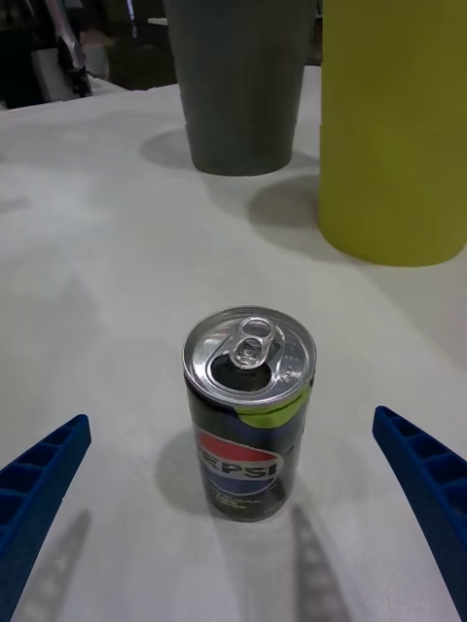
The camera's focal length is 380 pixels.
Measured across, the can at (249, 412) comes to 2 inches.
